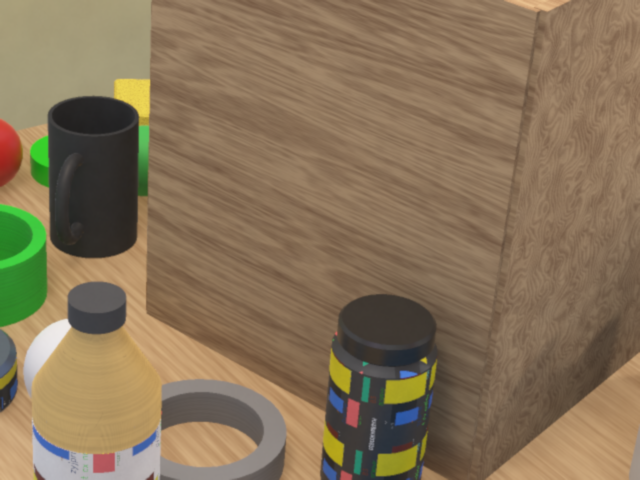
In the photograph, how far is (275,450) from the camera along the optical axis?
972mm

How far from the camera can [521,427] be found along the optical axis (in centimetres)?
101.5

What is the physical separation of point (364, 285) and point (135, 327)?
21.1 centimetres

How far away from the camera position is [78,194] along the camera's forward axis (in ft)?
3.823

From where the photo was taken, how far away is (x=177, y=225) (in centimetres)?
107.7

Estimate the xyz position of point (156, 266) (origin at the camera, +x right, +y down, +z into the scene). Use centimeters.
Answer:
(-11.4, 1.9, 110.7)

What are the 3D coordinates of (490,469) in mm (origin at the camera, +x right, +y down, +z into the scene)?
(108, 145, 1001)

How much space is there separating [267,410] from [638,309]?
0.914ft

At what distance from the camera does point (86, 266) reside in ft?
3.880

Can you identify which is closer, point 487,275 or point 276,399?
point 487,275

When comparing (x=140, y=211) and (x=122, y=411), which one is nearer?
(x=122, y=411)

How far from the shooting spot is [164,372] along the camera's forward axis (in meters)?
1.074

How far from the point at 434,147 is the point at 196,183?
20.6 centimetres

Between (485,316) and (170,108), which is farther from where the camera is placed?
(170,108)

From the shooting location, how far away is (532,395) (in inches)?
39.73

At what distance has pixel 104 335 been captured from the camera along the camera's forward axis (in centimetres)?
80.9

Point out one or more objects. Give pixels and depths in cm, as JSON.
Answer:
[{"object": "jar", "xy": [379, 390], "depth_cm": 91.3}]

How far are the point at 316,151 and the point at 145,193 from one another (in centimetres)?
32.5
